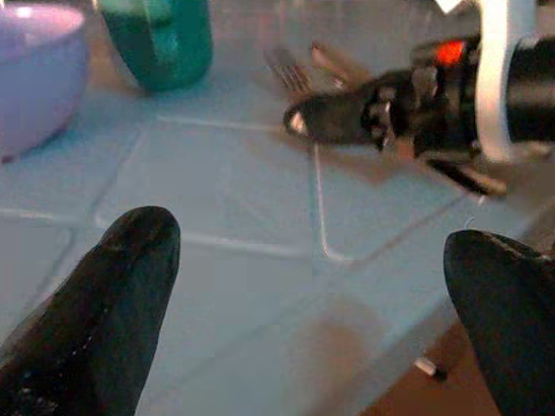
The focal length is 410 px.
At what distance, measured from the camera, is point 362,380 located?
0.445 feet

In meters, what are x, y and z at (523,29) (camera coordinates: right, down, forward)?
(0.101, -0.074, 0.167)

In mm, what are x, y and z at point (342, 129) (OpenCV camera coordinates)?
(34, -41, 213)

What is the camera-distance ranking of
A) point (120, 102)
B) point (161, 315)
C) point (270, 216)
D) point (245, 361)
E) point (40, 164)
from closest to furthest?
point (161, 315) → point (245, 361) → point (270, 216) → point (40, 164) → point (120, 102)

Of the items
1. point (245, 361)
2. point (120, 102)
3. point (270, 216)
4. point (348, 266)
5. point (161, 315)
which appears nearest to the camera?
point (161, 315)

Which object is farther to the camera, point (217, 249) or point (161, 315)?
point (217, 249)

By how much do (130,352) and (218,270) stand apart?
0.092 m

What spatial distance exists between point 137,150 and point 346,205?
5.06 inches

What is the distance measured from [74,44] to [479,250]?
0.223 meters

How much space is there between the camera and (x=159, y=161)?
0.231 m

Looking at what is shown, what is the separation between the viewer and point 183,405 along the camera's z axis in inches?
4.80

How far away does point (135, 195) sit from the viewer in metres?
0.206

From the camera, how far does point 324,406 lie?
125mm

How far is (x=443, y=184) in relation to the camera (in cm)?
20.8

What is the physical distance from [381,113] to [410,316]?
0.324 feet

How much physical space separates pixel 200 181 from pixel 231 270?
0.067m

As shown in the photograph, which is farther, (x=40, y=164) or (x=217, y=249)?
(x=40, y=164)

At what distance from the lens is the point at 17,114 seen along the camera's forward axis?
0.679ft

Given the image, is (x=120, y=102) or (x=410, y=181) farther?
(x=120, y=102)

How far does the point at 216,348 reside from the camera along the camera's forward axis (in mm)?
137

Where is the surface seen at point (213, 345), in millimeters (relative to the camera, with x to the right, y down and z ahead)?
(-22, 46, 138)

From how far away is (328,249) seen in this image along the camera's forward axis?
0.174m

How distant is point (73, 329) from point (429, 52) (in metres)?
0.186
